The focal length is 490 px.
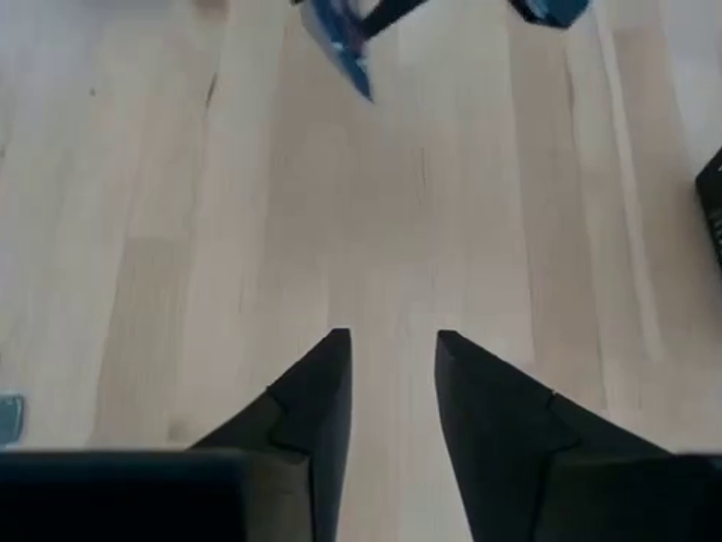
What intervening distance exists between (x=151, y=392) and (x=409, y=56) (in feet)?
1.039

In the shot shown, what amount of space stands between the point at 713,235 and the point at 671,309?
0.068m

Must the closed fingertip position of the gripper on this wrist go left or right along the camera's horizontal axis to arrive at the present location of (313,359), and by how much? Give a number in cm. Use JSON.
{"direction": "left", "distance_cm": 1.7}

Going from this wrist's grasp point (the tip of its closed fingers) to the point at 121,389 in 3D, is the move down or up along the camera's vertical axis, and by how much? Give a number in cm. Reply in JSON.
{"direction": "down", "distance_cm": 5.5}

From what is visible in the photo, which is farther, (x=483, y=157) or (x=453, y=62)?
(x=453, y=62)

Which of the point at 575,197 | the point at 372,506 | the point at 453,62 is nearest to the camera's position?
the point at 372,506

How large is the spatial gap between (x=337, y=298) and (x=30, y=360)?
19.6 centimetres

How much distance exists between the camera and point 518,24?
41.7cm

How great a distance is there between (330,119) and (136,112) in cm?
14.4

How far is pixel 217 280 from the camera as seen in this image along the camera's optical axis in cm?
32.5

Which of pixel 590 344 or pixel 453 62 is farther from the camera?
pixel 453 62

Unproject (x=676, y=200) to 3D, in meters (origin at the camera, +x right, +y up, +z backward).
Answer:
(0.243, 0.054, -0.378)

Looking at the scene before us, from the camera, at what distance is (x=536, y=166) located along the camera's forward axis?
0.375m

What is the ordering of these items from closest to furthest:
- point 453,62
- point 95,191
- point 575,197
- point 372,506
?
point 372,506 < point 95,191 < point 575,197 < point 453,62

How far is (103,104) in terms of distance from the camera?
356 millimetres

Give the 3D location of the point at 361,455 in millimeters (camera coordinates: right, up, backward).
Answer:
(0, -113, -301)

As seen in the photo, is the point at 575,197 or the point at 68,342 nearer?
the point at 68,342

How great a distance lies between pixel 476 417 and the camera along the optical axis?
82 mm

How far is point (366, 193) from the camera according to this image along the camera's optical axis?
13.99 inches

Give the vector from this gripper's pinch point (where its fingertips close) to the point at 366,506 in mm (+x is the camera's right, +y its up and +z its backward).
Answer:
(-6, -123, -183)

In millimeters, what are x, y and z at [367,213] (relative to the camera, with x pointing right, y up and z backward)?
(5, 41, -351)

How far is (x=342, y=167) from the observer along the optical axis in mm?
360

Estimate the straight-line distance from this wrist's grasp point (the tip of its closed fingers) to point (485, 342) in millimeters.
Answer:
235

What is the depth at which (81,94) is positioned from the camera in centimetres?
35.8

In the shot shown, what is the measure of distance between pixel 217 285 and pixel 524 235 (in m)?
0.220

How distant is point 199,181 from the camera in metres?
0.346

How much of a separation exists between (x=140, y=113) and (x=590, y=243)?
0.345 meters
